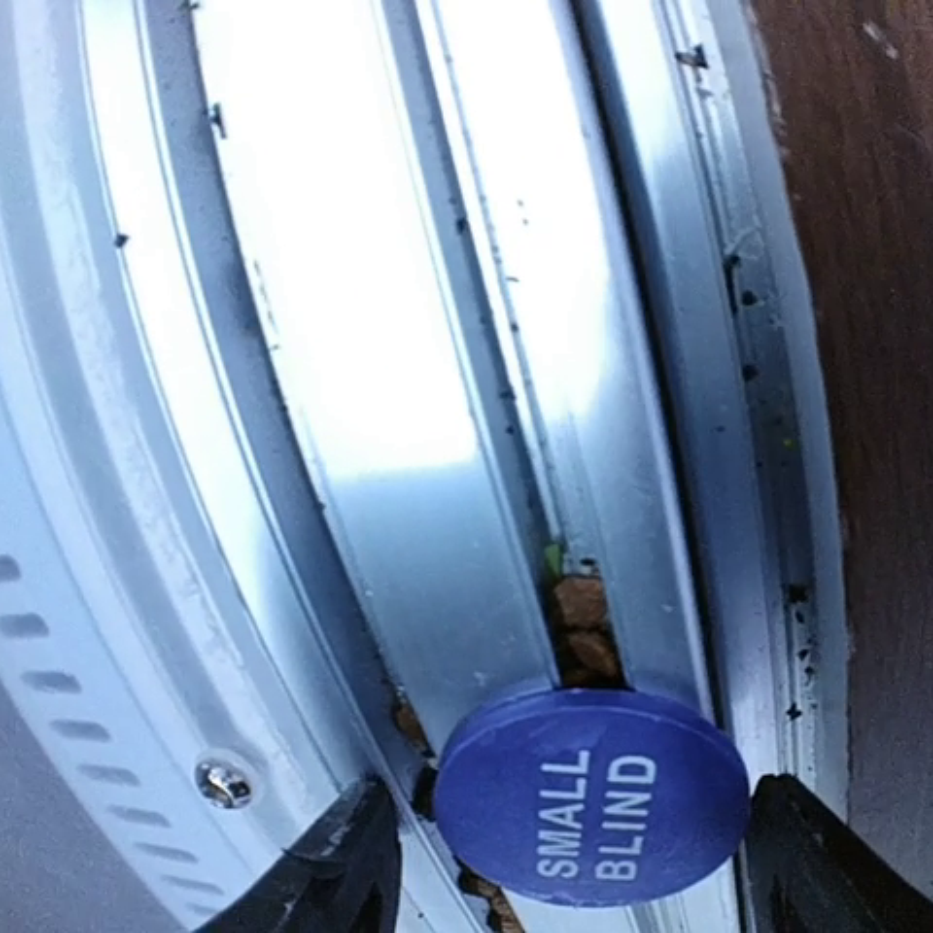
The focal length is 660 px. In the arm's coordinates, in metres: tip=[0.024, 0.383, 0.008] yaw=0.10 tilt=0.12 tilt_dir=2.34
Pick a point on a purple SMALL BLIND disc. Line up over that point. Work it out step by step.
Purple SMALL BLIND disc: at (591, 778)
Going straight down, the gripper lands at: (570, 816)
Offset right in the picture ~ 0.004 m
Offset up in the picture ~ 0.017 m
Picture right, in the arm's axes = (cos(yaw), sin(yaw)) = (cos(0.10), sin(0.10)) = (0.995, 0.100)
Picture up, in the arm's axes = (-sin(yaw), cos(yaw)) = (-0.100, 0.995)
Move = offset right * picture right + offset up * picture up = 0.004 * (0.995, 0.100) + 0.017 * (-0.100, 0.995) = (0.002, 0.017) m
Goal = tip + move = (0.024, 0.383) + (0.002, 0.017) = (0.026, 0.400) m
Distance to move = sqrt(0.002**2 + 0.017**2) = 0.017 m
Lined up before the move (within 0.02 m)? 0.017 < 0.02, so yes
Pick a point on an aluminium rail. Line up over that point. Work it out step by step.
Aluminium rail: at (378, 389)
Going straight down, the gripper lands at: (570, 816)
Offset right in the picture ~ -0.020 m
Offset up in the picture ~ 0.066 m
Picture right, in the arm's axes = (cos(yaw), sin(yaw)) = (cos(0.10), sin(0.10)) = (0.995, 0.100)
Picture up, in the arm's axes = (-sin(yaw), cos(yaw)) = (-0.100, 0.995)
Move = offset right * picture right + offset up * picture up = -0.020 * (0.995, 0.100) + 0.066 * (-0.100, 0.995) = (-0.027, 0.064) m
Goal = tip + move = (0.024, 0.383) + (-0.027, 0.064) = (-0.003, 0.447) m
Distance to move = sqrt((-0.027)**2 + 0.064**2) = 0.069 m
Lined up before the move (within 0.02 m)? 0.069 >= 0.02, so no
